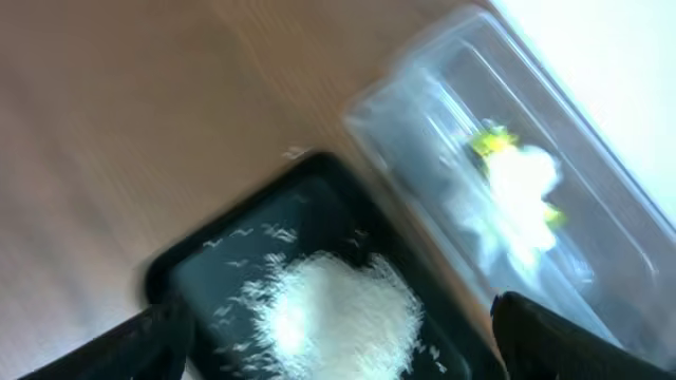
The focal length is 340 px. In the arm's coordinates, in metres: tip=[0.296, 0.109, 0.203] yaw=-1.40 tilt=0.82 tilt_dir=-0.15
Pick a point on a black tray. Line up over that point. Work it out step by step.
Black tray: pixel (315, 202)
Spot straight below the gripper: (257, 303)
Offset right in the picture ≈ 0.046 m
Offset up in the picture ≈ 0.091 m
Picture right, in the arm's axes = (cos(yaw), sin(yaw)) = (cos(-1.40), sin(-1.40)) = (0.170, -0.985)
Picture up, in the arm's axes = (-sin(yaw), cos(yaw)) = (0.985, 0.170)
Move = offset right × picture right + offset up × picture up = 0.046 × (0.170, -0.985) + 0.091 × (0.985, 0.170) = (0.097, -0.030) m
Goal = tip + move = (0.296, 0.109) + (0.097, -0.030) = (0.393, 0.079) m
Distance to move = √(0.097² + (-0.030)²) = 0.102 m
Already lined up (within 0.02 m)? 0.102 ≥ 0.02, so no
